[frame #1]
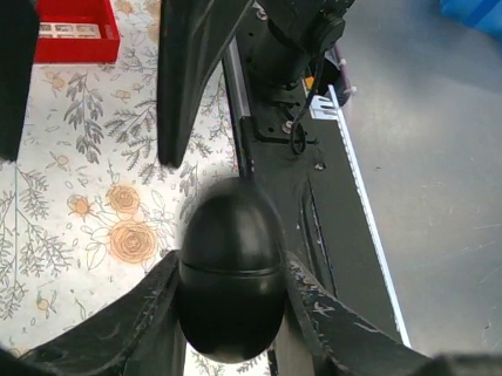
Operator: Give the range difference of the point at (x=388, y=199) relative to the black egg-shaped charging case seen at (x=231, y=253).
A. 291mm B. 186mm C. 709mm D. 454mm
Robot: D
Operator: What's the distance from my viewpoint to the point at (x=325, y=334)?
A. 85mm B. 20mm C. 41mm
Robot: A
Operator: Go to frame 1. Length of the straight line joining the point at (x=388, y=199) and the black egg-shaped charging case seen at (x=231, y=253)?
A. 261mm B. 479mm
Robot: B
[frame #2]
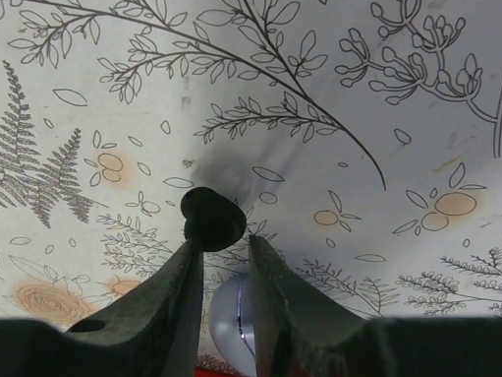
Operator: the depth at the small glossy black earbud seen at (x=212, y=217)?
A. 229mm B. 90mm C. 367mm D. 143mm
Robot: D
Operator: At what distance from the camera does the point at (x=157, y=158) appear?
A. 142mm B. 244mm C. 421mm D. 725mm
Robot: A
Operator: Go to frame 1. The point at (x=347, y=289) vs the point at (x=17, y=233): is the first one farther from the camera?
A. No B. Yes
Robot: B
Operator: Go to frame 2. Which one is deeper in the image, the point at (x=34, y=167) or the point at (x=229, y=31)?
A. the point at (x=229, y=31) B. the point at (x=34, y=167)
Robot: B
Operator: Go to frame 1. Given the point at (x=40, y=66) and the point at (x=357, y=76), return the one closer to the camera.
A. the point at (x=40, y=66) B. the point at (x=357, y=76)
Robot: A
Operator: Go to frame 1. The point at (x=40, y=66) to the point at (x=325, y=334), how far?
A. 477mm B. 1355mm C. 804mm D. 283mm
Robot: A
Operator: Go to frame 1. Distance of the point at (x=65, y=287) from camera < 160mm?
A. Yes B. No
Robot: B
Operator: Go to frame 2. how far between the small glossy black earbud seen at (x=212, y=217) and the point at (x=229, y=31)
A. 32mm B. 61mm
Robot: B
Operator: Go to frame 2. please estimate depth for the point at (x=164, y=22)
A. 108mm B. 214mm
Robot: A
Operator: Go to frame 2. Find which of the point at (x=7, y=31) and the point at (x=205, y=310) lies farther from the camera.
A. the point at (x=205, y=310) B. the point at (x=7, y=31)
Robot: A
